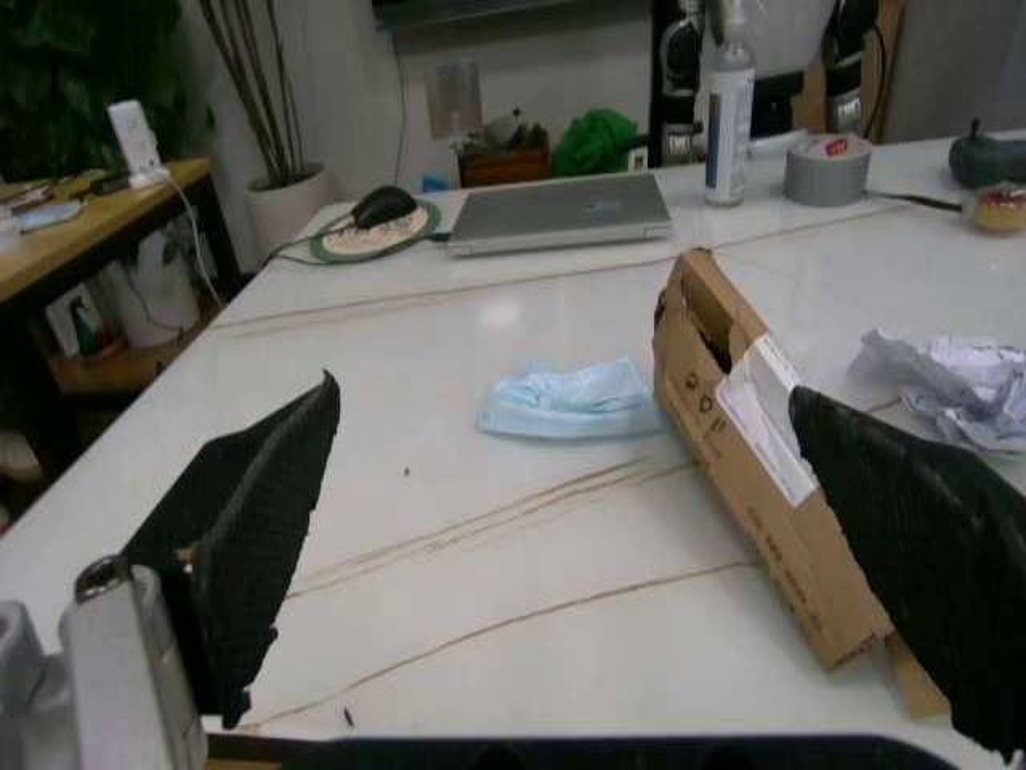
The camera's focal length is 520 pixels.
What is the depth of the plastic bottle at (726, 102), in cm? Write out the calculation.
Physical span ≈ 5.3 cm
Opposite edges: (709, 101), (750, 104)
Span in pixels = √((750 − 709)² + (104 − 101)²) = 41 px
Depth = focal length × physical span / span in pixels = 520 × 5.3 / 41 = 67.2 cm
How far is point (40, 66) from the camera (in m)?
2.00
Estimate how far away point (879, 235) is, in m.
0.62
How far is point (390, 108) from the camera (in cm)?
247.9
